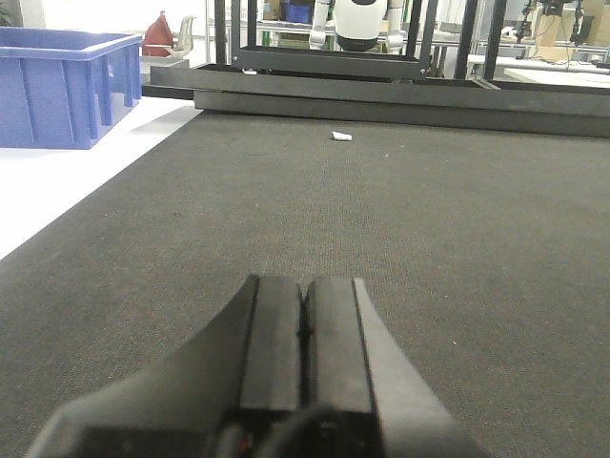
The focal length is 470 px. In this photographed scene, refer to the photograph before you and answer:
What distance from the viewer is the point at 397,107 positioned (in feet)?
3.102

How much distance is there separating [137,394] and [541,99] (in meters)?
1.011

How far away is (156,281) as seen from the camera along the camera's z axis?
0.383 metres

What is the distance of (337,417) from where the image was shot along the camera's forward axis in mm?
71

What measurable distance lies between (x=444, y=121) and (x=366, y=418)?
948 millimetres

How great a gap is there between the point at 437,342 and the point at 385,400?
274mm

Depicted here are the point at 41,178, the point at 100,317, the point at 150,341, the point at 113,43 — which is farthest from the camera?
the point at 113,43

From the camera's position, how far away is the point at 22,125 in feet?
2.575

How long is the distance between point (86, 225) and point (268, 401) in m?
0.454

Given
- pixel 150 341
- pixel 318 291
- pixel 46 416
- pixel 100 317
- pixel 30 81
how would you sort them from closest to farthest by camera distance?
pixel 318 291 → pixel 46 416 → pixel 150 341 → pixel 100 317 → pixel 30 81

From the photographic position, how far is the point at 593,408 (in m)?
0.277

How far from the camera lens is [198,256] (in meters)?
0.426

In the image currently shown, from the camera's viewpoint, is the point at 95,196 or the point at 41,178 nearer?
the point at 95,196

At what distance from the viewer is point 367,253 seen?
0.443m

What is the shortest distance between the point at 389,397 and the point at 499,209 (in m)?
0.542

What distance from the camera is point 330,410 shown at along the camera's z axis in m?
0.072

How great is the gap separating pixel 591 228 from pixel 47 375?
0.541 meters

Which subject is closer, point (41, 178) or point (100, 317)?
point (100, 317)

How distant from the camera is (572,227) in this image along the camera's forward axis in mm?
526

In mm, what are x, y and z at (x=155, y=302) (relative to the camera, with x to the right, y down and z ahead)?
(-103, 71, 355)

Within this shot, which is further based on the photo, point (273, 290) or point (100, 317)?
point (100, 317)

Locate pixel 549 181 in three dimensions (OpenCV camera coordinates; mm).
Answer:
(363, -37, 675)

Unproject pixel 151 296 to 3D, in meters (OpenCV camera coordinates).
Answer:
(-0.109, 0.068, 0.363)
